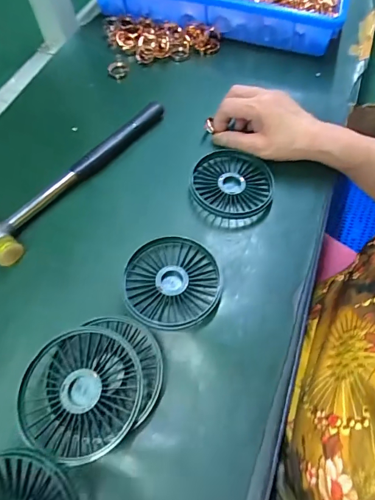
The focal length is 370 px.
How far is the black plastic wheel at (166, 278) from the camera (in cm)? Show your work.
Edges: (124, 285), (221, 285)
Physical size ≈ 8.8 cm
Size in the image = 221 - 124 = 97 px
Distance = focal length * physical size / size in the image = 370 * 8.8 / 97 = 33.6 cm
